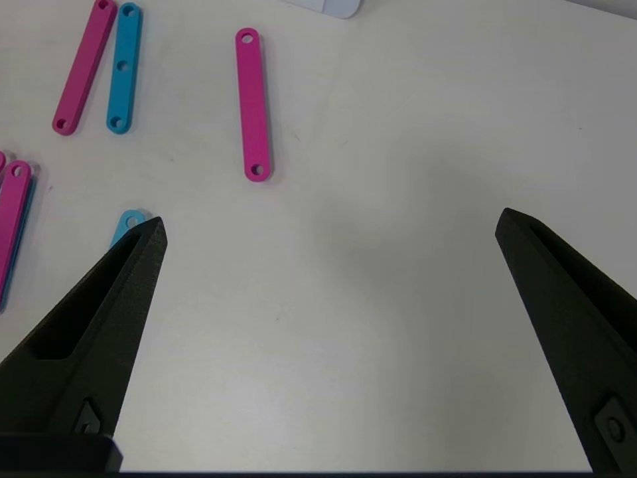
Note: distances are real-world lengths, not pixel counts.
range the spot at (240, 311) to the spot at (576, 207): 26.8 centimetres
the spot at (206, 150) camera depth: 35.2 centimetres
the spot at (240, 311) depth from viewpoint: 32.7 centimetres
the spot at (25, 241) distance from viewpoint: 34.2 centimetres
